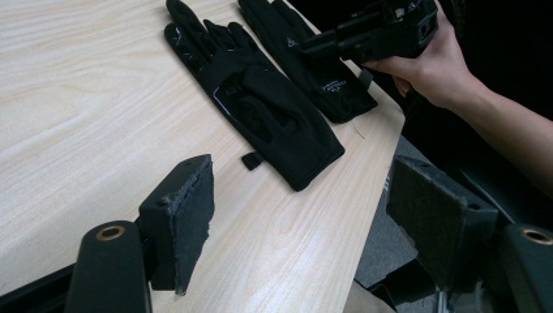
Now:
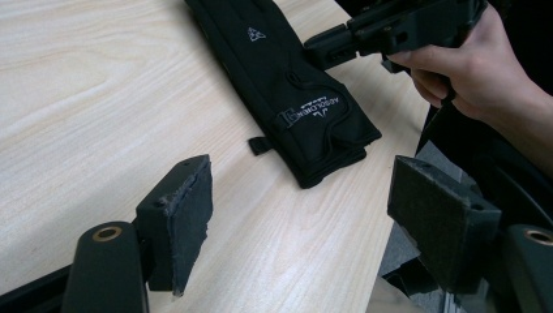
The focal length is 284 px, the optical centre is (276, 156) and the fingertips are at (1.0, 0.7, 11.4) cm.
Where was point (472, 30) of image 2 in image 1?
[428, 44]
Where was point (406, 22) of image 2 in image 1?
[371, 43]
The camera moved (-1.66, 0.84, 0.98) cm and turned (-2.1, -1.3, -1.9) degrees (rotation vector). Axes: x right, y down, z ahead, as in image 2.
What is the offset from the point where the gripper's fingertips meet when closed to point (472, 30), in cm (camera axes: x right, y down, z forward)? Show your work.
Match in image 1: (428, 44)
Lens distortion: small
Without the rotation = (428, 44) rotated by (2.1, 1.3, 1.9) degrees = (443, 36)
Parallax in x = 443 − 472 = -29 px
Pixels from centre = 443 − 276 = 167 px
Depth = (focal length × move right − pixels from centre × move ahead) ÷ parallax = (284 × (-1.66) − 167 × 0.98) ÷ (-29) = (-471.44 − 163.66) ÷ (-29) = -635.1 ÷ (-29) = 21.9 cm
Right of the camera ≈ 15.3 cm
Down from the camera ≈ -9.8 cm
From the fingertips = (right, down, depth) − fingertips = (15.3, -9.8, 21.9) − (1.0, 0.7, 11.4) = (14.3, -10.5, 10.5) cm
Would the fingertips close on that exact spot? no
